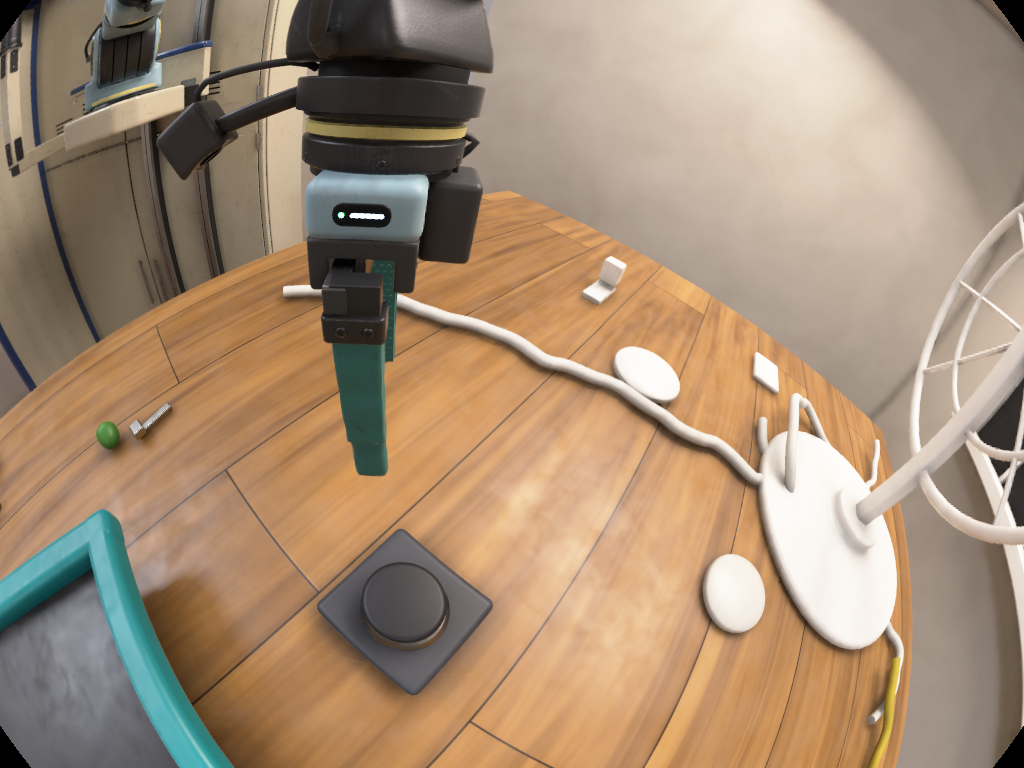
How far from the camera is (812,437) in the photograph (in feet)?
1.53

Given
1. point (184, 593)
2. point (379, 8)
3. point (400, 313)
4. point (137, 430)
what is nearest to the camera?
point (379, 8)

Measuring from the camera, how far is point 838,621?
0.795 ft

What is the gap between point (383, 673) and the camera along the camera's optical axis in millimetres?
174

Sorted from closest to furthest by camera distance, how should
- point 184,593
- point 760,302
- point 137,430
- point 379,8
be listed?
point 379,8
point 184,593
point 137,430
point 760,302

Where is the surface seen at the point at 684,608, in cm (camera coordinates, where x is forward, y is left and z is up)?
(26.4, -15.4, -20.0)

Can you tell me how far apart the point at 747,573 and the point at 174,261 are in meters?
1.18

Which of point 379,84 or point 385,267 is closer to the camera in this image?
point 379,84

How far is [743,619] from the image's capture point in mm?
246

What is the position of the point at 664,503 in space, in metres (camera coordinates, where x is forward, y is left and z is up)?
(0.343, -0.155, -0.122)

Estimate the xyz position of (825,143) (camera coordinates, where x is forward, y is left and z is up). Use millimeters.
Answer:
(810, -1161, 891)

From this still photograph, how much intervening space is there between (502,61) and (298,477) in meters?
1.96

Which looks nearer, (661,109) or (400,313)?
(400,313)

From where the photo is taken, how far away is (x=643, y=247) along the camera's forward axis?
150.0cm

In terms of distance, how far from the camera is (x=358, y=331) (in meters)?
0.11

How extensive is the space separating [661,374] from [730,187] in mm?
1219

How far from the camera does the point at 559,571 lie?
0.896 feet

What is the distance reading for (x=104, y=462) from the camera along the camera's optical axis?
0.651 ft

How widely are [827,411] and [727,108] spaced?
1192 millimetres

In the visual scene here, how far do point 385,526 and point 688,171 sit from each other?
5.177 feet

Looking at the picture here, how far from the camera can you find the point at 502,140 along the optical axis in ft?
5.19

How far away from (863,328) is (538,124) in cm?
170.9

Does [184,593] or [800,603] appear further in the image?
[800,603]
